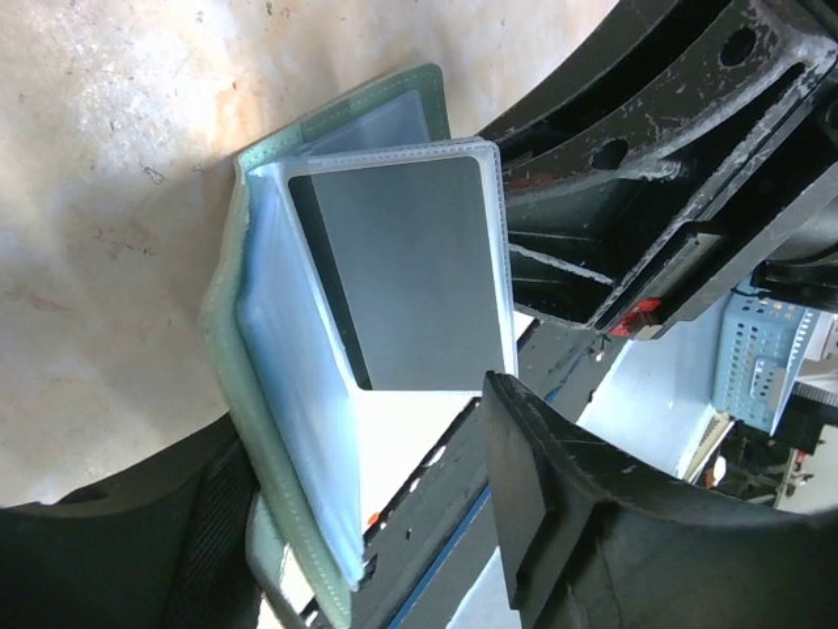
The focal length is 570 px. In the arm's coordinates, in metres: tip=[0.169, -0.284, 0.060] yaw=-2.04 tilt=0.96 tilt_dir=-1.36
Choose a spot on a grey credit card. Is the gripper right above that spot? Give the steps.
Grey credit card: pixel (418, 261)
Spot straight below the gripper: (324, 360)
Offset right in the picture ≈ 0.021 m
Offset up in the picture ≈ 0.029 m
Picture right, in the arm's axes = (cos(yaw), sin(yaw)) = (cos(-2.04), sin(-2.04)) = (-0.452, -0.892)
Picture up, in the arm's axes = (-sin(yaw), cos(yaw)) = (0.892, -0.452)
Move = offset right * picture right + offset up * picture up = 0.021 * (-0.452, -0.892) + 0.029 * (0.892, -0.452) = (0.016, -0.032) m
Target = tip + move = (0.169, -0.284) + (0.016, -0.032) = (0.185, -0.316) m
Distance to move = sqrt(0.016^2 + (-0.032)^2) = 0.036 m
Lined up (within 0.02 m)? 0.036 >= 0.02, so no
